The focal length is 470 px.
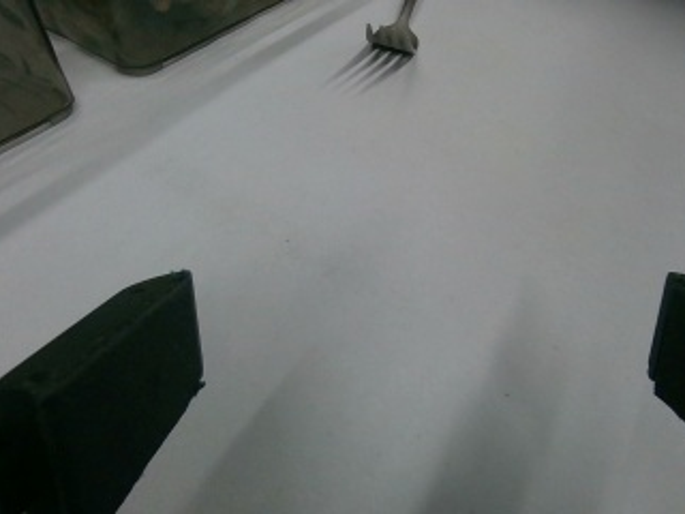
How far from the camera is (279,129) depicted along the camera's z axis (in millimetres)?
186

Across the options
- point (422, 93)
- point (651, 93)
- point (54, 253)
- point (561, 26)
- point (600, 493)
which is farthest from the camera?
point (561, 26)

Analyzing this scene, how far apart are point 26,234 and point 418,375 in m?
0.124

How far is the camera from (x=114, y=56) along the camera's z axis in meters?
0.195

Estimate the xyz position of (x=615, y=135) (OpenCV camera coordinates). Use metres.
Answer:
(0.127, -0.057, 0.205)

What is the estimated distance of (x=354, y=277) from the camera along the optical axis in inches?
5.77

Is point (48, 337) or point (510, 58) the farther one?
point (510, 58)

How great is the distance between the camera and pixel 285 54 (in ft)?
0.718

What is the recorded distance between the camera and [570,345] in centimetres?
13.7

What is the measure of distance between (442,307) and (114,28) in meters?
0.161

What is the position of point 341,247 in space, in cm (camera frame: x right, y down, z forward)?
(0.0, -0.3, 15.3)

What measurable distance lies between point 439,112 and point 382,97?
0.027 meters

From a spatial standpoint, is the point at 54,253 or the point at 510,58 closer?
the point at 54,253

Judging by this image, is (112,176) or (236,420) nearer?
(236,420)

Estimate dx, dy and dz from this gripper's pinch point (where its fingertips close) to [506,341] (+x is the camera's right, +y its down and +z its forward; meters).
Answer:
(0.030, 0.018, 0.024)

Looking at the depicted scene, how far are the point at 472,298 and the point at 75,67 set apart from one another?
18.3 cm

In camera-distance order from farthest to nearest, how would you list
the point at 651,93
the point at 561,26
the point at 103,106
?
the point at 561,26 > the point at 651,93 > the point at 103,106

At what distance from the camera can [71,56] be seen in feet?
0.666

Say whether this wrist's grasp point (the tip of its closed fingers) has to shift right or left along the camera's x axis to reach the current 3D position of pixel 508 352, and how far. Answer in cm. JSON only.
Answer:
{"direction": "right", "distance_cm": 3.0}

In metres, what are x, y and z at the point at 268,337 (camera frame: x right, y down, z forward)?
(-0.020, 0.022, 0.132)

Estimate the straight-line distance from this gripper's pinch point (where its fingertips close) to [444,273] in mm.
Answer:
41

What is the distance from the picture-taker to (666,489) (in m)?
0.113

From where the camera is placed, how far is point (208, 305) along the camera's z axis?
0.449 ft

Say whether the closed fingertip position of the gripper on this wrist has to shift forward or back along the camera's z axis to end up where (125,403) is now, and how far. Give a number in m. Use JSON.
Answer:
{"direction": "back", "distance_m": 0.043}

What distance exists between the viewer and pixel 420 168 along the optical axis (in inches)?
7.08

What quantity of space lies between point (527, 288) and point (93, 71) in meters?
0.190

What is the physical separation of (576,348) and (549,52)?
185 millimetres
